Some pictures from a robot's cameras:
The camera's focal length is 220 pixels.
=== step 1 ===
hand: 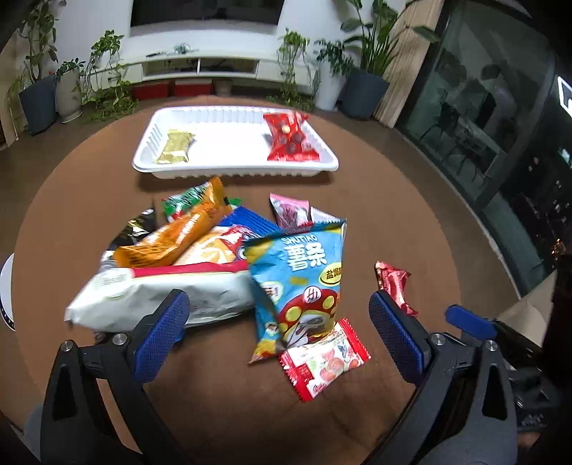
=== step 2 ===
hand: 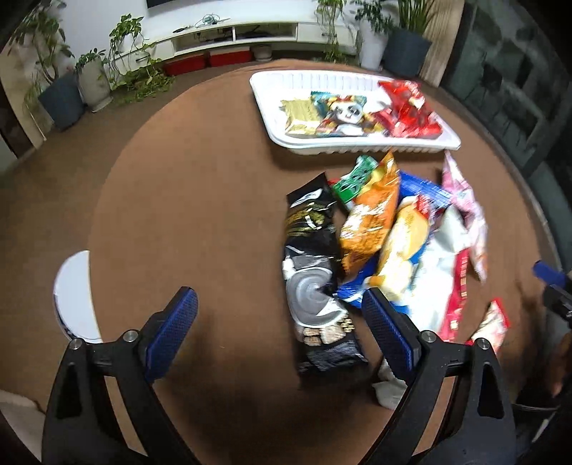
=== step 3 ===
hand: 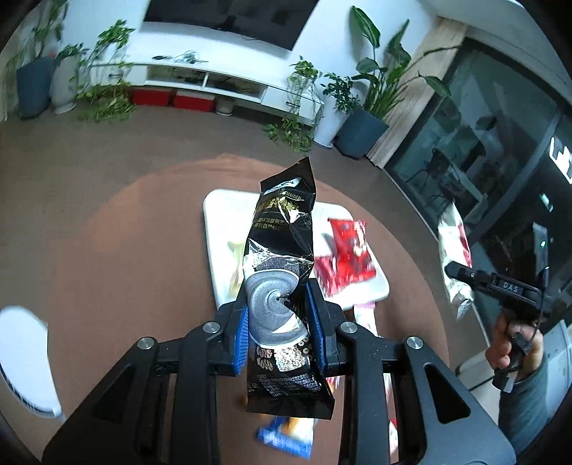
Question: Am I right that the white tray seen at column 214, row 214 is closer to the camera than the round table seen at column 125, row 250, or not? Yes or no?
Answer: No.

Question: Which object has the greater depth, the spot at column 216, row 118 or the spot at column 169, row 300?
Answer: spot at column 216, row 118

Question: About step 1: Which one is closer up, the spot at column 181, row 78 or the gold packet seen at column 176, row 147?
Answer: gold packet seen at column 176, row 147

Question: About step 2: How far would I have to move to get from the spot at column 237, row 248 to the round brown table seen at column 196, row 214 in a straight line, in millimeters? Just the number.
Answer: 66

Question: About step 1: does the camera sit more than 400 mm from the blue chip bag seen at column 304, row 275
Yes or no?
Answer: No.

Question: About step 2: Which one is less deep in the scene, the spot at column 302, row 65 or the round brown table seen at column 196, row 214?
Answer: round brown table seen at column 196, row 214

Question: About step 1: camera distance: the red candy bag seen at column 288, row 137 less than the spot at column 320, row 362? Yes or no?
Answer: No.

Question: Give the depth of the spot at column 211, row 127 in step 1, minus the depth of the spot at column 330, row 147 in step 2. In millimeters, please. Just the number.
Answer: 177

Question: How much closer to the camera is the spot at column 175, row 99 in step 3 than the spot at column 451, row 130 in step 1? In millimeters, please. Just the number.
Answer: 442

